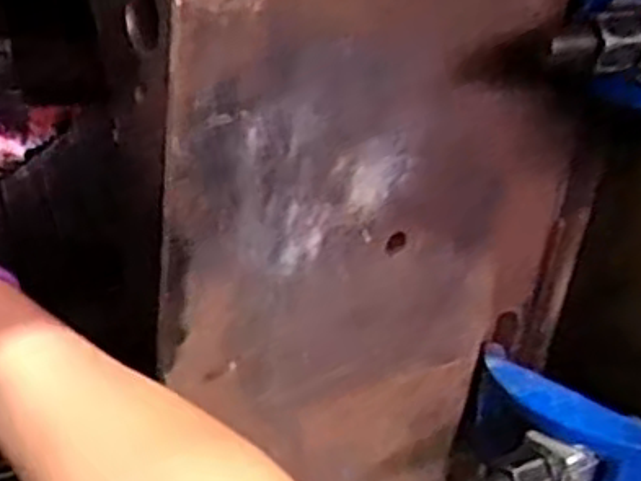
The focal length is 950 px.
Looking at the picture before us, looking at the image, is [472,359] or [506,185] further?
[472,359]

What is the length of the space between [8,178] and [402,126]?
0.479 meters

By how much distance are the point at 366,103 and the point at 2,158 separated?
0.474m

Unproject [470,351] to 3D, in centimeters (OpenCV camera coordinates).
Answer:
(10.9, 8.3, 69.9)

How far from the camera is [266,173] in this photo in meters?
0.504

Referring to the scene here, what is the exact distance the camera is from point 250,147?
49.0 centimetres

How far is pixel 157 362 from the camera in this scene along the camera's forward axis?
0.513m

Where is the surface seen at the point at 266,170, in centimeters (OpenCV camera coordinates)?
(-2.9, -3.6, 50.4)

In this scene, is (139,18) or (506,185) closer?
(139,18)

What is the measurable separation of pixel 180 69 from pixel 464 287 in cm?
29.2

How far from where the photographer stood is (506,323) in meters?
0.720

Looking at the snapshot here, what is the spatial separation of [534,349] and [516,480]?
158mm

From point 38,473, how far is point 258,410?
180 millimetres

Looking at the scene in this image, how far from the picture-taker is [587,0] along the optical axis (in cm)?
57.9

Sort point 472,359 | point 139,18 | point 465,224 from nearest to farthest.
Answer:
1. point 139,18
2. point 465,224
3. point 472,359

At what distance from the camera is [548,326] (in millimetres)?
752

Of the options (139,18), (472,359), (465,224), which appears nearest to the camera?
(139,18)

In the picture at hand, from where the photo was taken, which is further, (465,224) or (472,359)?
(472,359)

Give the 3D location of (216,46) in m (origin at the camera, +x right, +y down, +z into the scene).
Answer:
(-0.050, -0.089, 0.453)

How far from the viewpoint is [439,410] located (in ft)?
2.324

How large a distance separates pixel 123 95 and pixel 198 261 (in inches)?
3.69

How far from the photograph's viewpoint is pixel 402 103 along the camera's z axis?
545mm

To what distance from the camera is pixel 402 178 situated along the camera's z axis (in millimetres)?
571
